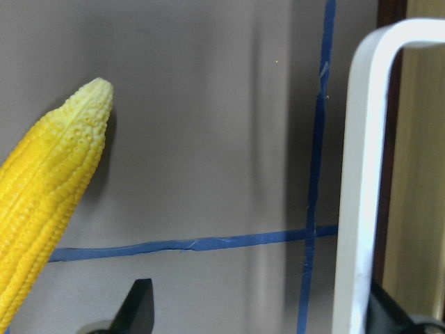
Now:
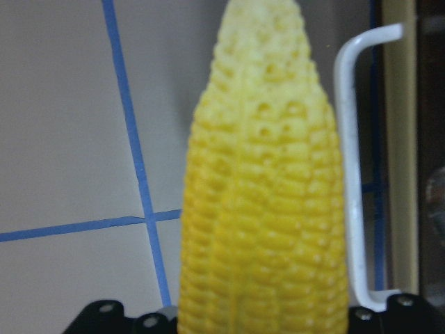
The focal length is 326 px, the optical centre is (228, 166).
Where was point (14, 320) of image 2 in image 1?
out of view
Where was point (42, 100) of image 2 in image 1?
out of view
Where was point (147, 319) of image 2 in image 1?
on the gripper
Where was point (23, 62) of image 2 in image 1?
out of view
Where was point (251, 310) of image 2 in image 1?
out of view
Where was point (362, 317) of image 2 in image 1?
out of view
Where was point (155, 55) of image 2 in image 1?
[49, 26]
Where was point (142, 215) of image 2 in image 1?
out of view
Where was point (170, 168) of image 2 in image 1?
hidden
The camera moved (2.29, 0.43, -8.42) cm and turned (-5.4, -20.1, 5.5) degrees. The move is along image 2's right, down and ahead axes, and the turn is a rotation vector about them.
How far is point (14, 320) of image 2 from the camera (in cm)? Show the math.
Match in image 1: out of view, so can't triangulate
Estimated depth ≈ 40.3 cm
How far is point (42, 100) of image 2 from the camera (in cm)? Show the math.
Match in image 1: out of view, so can't triangulate
Estimated depth ≈ 32.3 cm
